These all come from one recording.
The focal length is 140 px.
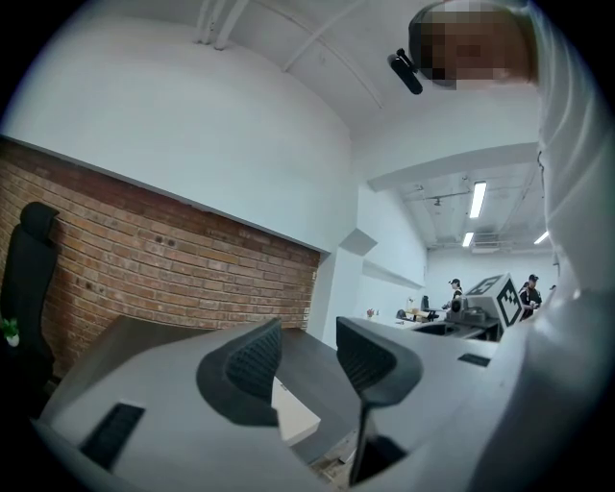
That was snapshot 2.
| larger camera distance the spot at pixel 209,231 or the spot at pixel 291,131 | the spot at pixel 291,131 |
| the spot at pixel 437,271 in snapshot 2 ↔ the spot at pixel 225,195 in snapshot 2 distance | 634.6 cm |
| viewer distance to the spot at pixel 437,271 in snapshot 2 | 422.9 cm |
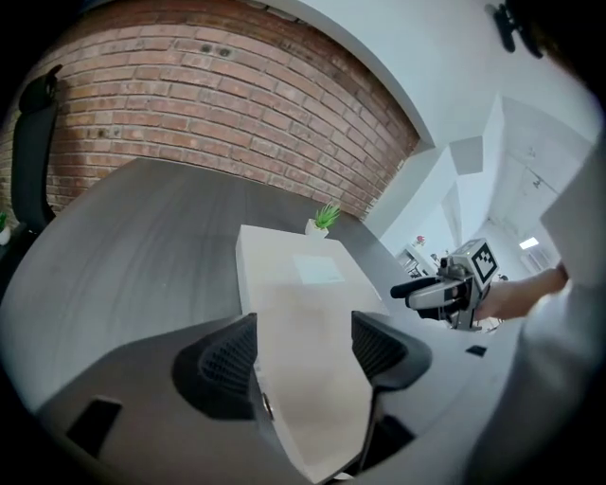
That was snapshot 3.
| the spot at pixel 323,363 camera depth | 12.6 cm |
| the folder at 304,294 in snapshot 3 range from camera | 18.8 cm |
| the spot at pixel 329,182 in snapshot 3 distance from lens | 70.9 cm |
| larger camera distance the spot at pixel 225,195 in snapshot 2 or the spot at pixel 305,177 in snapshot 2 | the spot at pixel 305,177 in snapshot 2 |
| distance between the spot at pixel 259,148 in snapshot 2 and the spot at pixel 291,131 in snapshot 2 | 37.5 cm |
